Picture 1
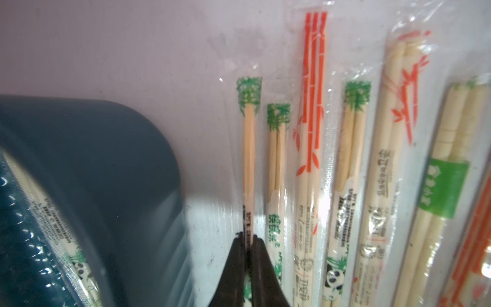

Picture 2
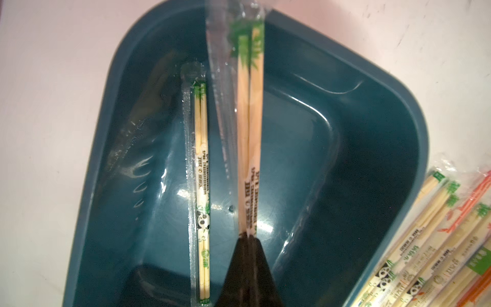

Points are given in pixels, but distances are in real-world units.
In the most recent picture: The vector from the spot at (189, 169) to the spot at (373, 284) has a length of 23.1 centimetres.
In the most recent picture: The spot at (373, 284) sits 19.0 centimetres from the camera.
